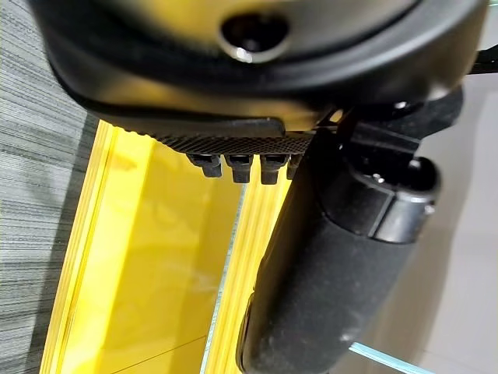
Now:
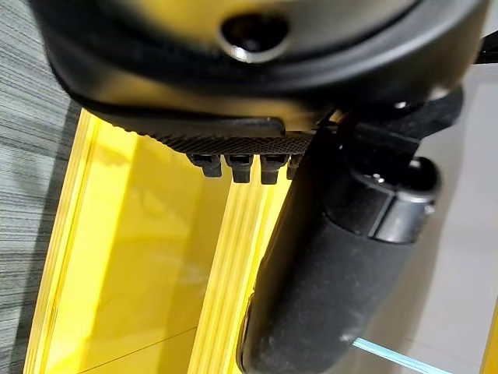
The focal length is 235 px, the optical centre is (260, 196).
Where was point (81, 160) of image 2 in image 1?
[98, 171]
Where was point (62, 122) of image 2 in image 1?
[79, 135]
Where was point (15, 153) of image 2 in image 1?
[34, 165]
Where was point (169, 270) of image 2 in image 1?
[179, 278]
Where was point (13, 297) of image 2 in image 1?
[29, 305]
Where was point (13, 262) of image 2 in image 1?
[30, 270]
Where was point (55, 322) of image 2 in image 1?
[70, 330]
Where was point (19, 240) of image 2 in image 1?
[35, 249]
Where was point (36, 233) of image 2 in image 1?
[53, 242]
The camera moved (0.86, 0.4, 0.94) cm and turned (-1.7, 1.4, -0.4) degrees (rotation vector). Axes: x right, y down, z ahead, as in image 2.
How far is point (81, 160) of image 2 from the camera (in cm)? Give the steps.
Match in image 1: (98, 171)
Lens distortion: small
With the camera's turn undone = (98, 171) rotated by (1.7, -1.4, 0.4) degrees = (89, 162)
Parallax in x = 89 - 81 = 8 px, too small to triangulate
Depth: about 45.3 cm
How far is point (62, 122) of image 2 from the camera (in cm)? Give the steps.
Match in image 1: (79, 135)
Lens distortion: small
With the camera's turn undone = (79, 135) rotated by (1.7, -1.4, 0.4) degrees = (69, 125)
Parallax in x = 69 - 62 = 7 px, too small to triangulate
Depth: about 55.0 cm
